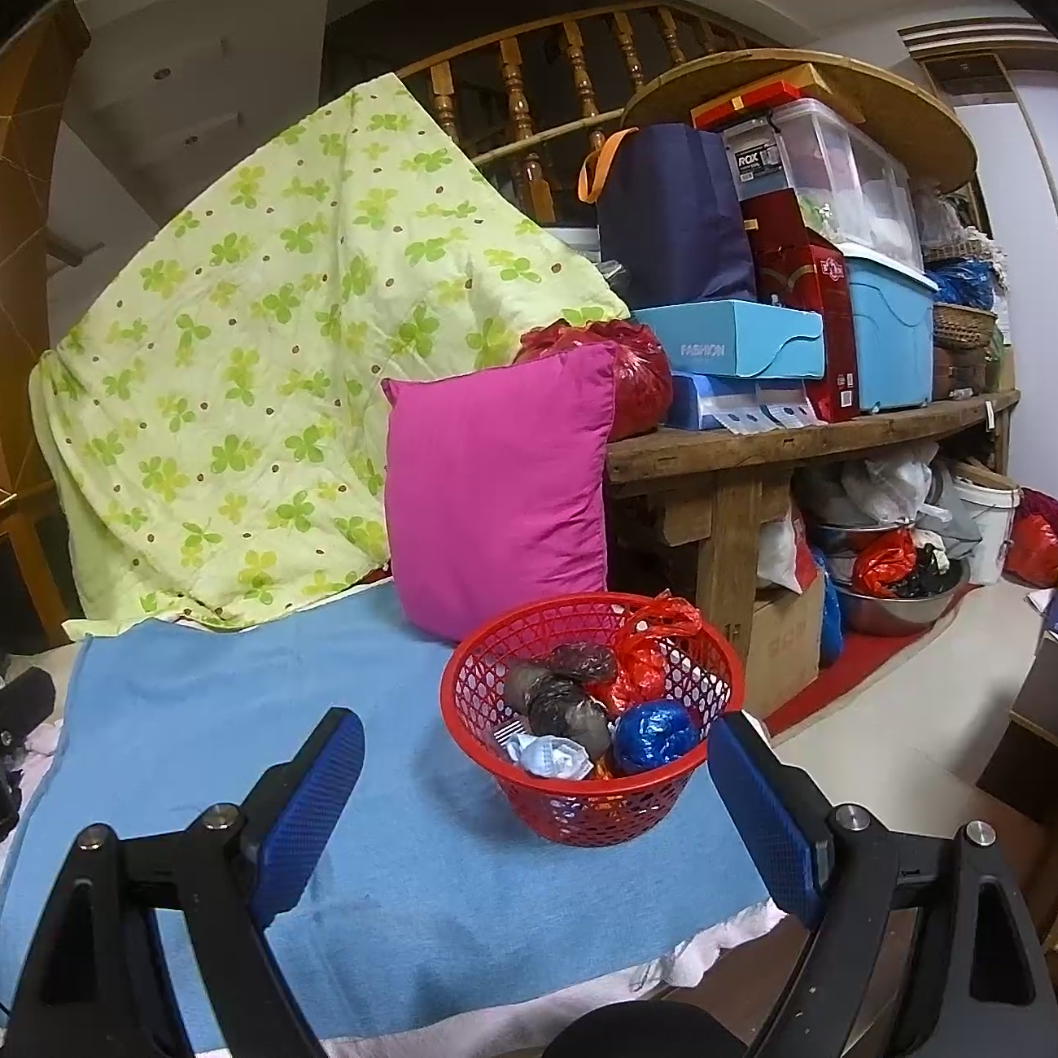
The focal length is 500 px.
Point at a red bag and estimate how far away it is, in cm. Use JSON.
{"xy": [669, 618], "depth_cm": 44.4}
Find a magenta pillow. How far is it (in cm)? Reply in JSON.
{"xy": [492, 456], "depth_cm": 53.5}
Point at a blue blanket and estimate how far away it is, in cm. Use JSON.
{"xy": [434, 909], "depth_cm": 33.0}
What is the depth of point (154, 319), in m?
0.873
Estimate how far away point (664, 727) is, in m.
0.352
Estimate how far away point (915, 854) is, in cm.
6.1
